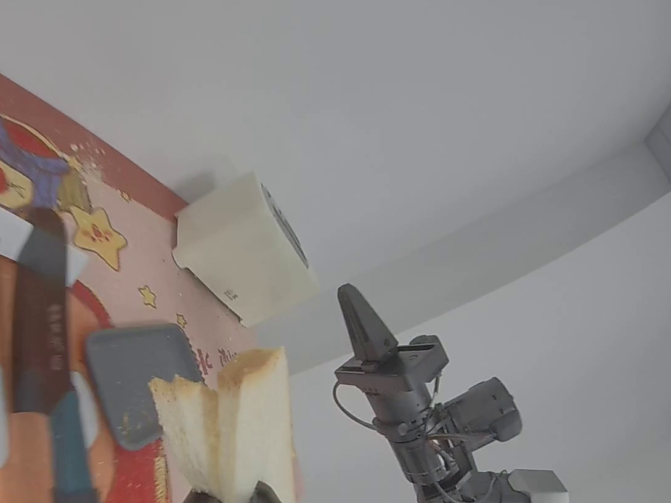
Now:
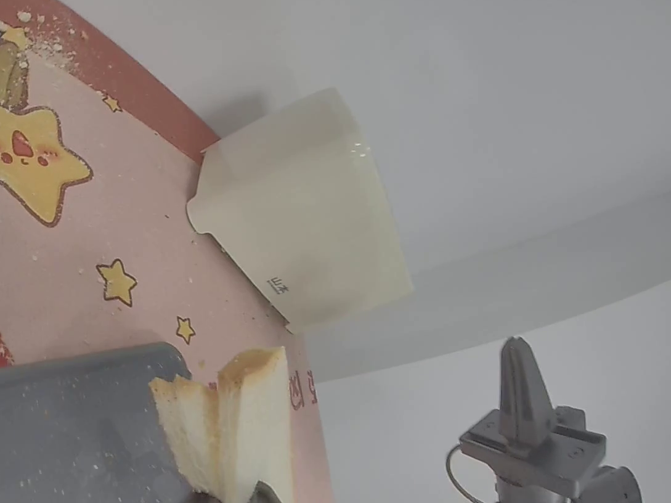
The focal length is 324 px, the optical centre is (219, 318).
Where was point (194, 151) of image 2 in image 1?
[171, 216]
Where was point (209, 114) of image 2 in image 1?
[178, 187]
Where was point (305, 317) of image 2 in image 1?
[253, 314]
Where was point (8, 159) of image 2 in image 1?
[94, 239]
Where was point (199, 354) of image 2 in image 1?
[190, 334]
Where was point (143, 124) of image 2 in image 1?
[143, 205]
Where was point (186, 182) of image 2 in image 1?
[170, 238]
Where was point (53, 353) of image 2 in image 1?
[130, 327]
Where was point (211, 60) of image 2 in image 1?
[177, 155]
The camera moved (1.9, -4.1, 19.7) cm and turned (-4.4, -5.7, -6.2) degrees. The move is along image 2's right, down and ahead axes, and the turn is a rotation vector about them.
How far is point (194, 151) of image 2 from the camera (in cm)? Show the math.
In image 1: (171, 216)
Lens distortion: too large to triangulate
Estimated depth ≈ 31.7 cm
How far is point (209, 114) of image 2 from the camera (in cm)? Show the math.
In image 1: (178, 187)
Lens distortion: too large to triangulate
Estimated depth ≈ 35.8 cm
